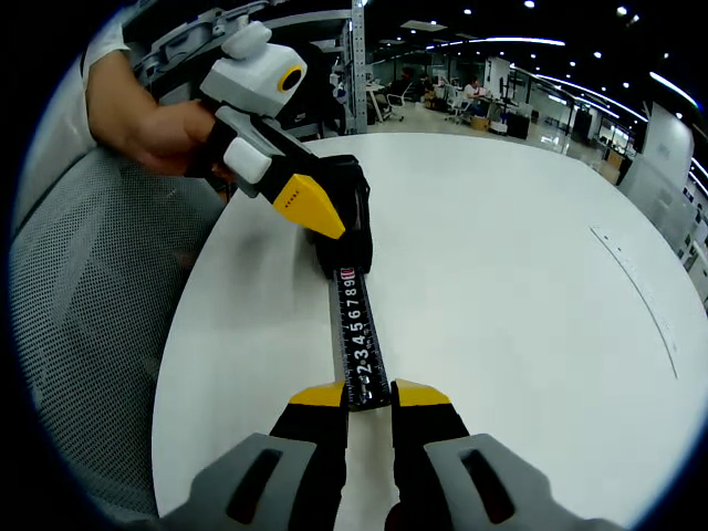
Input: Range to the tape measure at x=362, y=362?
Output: Around 0.126 m
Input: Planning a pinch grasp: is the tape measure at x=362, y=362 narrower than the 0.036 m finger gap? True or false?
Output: True
